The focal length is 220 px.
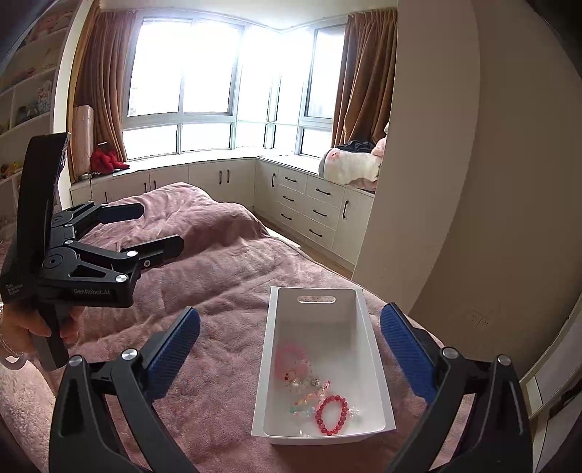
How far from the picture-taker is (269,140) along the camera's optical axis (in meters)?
2.76

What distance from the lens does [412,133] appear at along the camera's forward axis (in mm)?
736

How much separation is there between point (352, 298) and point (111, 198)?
180.6 centimetres

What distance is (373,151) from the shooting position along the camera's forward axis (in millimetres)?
1283

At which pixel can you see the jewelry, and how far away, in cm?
(314, 396), 32.2 cm

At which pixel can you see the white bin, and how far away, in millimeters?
(350, 345), 411 millimeters

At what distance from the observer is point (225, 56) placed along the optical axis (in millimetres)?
1811

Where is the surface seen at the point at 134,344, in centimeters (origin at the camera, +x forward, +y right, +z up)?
(35.0, -33.1, -21.6)

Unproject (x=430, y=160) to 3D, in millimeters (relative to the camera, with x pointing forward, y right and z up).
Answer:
(719, 554, 323)

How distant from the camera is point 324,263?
66.67 inches

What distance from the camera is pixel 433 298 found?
0.88 meters

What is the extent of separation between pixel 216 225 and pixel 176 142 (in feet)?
6.30

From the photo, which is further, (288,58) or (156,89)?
(288,58)

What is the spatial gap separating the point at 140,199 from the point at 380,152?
4.709ft

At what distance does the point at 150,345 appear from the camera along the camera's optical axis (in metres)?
0.07

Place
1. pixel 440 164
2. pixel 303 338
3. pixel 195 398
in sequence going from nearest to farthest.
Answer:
pixel 195 398
pixel 303 338
pixel 440 164

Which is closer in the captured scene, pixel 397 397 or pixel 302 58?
pixel 397 397

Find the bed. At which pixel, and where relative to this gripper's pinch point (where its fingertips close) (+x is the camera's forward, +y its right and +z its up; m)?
(226,277), offset (0.441, -0.173, -0.056)

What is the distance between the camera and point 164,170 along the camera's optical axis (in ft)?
5.08

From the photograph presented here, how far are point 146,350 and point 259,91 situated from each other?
302.3 cm
